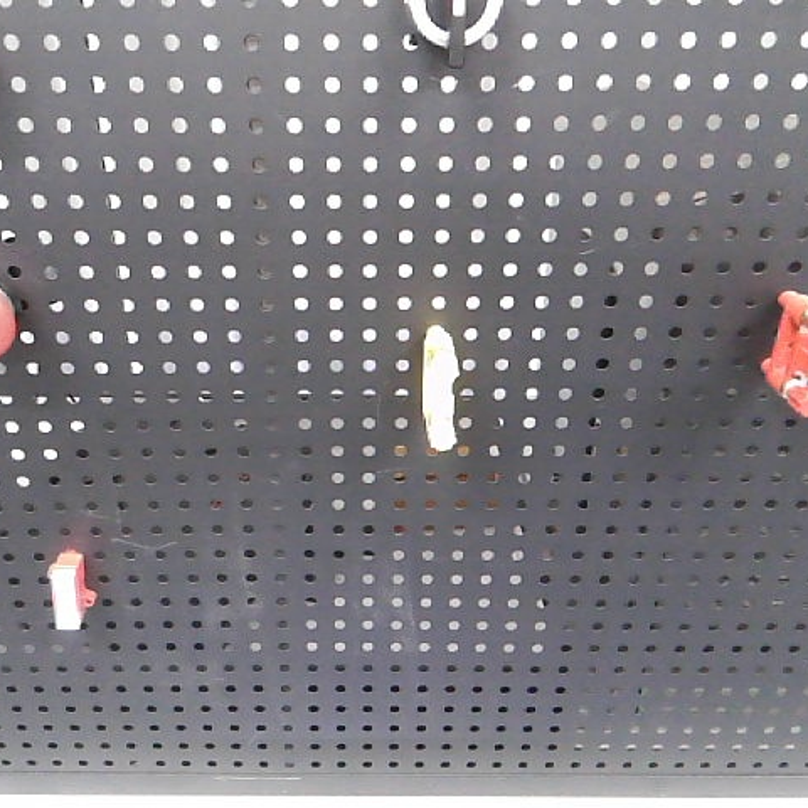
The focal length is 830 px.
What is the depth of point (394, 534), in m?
0.435
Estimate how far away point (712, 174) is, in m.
0.356
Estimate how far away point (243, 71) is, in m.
0.336
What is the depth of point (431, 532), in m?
0.434
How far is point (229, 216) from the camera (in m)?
0.361
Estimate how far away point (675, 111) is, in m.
0.344
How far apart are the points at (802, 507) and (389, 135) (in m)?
0.284
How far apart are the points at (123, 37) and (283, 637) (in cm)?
31.3
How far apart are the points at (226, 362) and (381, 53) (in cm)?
15.3
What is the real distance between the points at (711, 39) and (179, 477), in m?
0.308
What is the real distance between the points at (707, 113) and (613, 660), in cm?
29.6
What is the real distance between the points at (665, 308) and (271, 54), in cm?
20.8
